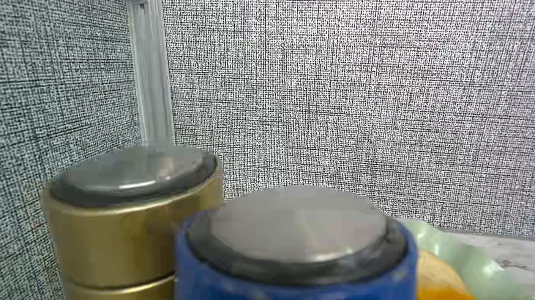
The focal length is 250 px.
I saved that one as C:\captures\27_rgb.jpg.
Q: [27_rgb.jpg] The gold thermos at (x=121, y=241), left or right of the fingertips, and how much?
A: 5.4 centimeters left, roughly.
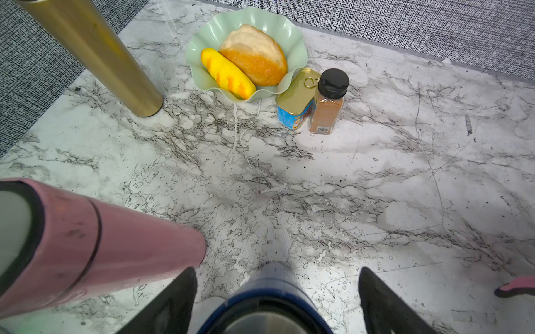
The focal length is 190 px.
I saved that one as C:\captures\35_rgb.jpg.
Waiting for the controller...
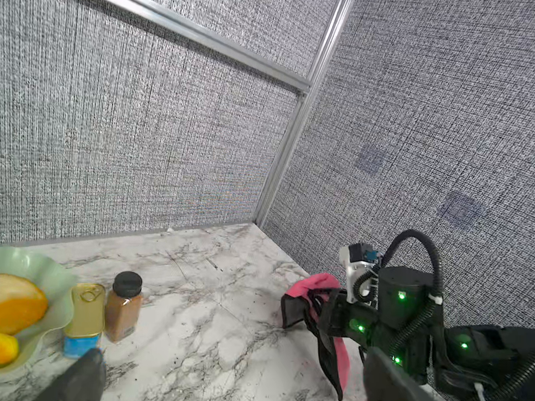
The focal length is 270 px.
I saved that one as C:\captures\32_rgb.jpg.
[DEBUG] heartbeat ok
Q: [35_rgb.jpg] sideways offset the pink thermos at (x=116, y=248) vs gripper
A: Around 11.1 centimeters left.
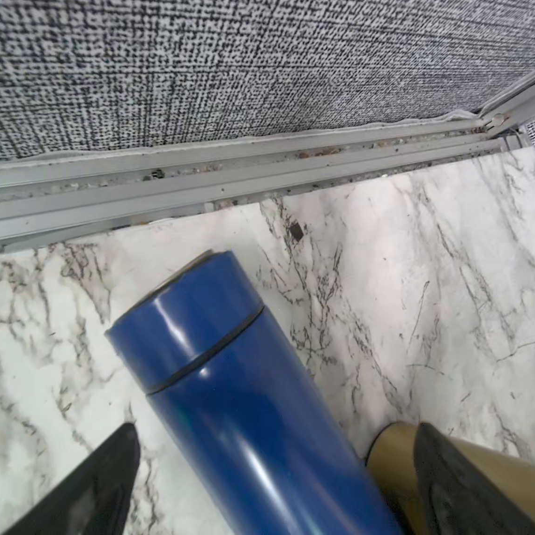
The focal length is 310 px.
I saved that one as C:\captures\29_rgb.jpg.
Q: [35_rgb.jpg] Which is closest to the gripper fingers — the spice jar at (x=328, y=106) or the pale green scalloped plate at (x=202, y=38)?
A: The spice jar, it's closer.
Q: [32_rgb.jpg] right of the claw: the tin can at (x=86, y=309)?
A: No
